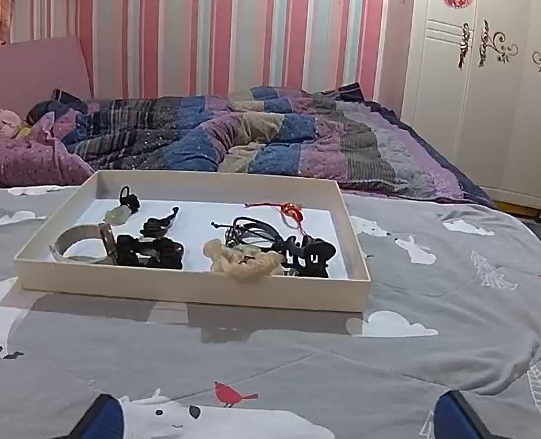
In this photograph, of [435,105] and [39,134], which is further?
[435,105]

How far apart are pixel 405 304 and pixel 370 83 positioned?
112.05 inches

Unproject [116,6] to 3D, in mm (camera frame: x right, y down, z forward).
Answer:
(-1121, -1616, 2665)

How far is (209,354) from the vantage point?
0.976 feet

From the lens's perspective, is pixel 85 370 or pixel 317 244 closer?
pixel 85 370

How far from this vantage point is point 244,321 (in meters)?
0.34

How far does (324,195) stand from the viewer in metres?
0.55

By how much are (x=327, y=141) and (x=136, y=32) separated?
1934 millimetres

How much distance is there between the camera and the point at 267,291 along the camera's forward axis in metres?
0.34

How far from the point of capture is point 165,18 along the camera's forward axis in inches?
107.23

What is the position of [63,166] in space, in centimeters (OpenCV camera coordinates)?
(-62.9, -17.8, 116.2)

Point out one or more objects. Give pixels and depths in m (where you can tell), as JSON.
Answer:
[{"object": "red string", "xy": [286, 210]}, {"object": "shallow cream tray", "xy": [194, 288], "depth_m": 0.343}, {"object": "watch", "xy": [82, 246], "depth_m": 0.423}, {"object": "cream scrunchie", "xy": [242, 264], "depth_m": 0.338}, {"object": "wardrobe", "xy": [499, 36], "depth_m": 2.158}, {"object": "rumpled quilt", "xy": [221, 131], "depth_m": 1.447}]

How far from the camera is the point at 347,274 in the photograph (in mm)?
408

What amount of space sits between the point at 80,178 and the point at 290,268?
38.76 inches

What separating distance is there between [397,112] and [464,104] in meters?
0.44

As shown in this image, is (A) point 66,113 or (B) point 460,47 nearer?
(A) point 66,113

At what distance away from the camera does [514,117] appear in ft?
7.75

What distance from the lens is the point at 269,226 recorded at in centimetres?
46.7
